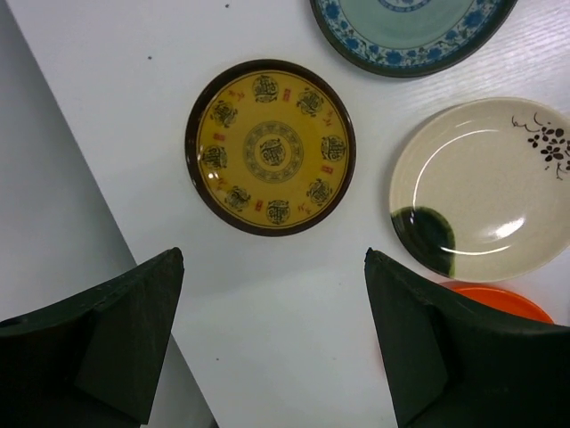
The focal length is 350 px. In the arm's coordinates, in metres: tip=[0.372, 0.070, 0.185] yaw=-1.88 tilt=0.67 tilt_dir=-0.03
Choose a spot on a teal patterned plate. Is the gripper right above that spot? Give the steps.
Teal patterned plate: at (393, 37)
Spot straight below the gripper: (321, 192)
Gap right in the picture ≈ 0.055 m
Gap up in the picture ≈ 0.124 m
Picture right, in the arm's axes = (cos(yaw), sin(yaw)) = (cos(-1.88), sin(-1.88)) = (-0.304, -0.953)
Picture up, in the arm's axes = (-sin(yaw), cos(yaw)) = (0.953, -0.304)
Move = gap right × picture right + gap up × picture up = 0.055 × (-0.304, -0.953) + 0.124 × (0.953, -0.304) = (0.101, -0.090) m
New position = tip + move = (0.372, 0.070) + (0.101, -0.090) = (0.473, -0.020) m
Distance to move = √(0.101² + (-0.090)²) = 0.135 m
Lined up (within 0.02 m)? 0.135 ≥ 0.02, so no
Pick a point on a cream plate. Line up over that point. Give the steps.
Cream plate: at (479, 192)
Spot straight below the gripper: (321, 192)
Gap right in the picture ≈ 0.132 m
Gap up in the picture ≈ 0.002 m
Picture right, in the arm's axes = (cos(yaw), sin(yaw)) = (cos(-1.88), sin(-1.88)) = (-0.304, -0.953)
Picture up, in the arm's axes = (-sin(yaw), cos(yaw)) = (0.953, -0.304)
Move = gap right × picture right + gap up × picture up = 0.132 × (-0.304, -0.953) + 0.002 × (0.953, -0.304) = (-0.038, -0.126) m
New position = tip + move = (0.372, 0.070) + (-0.038, -0.126) = (0.334, -0.056) m
Distance to move = √((-0.038)² + (-0.126)²) = 0.132 m
Already lined up (within 0.02 m)? 0.132 ≥ 0.02, so no
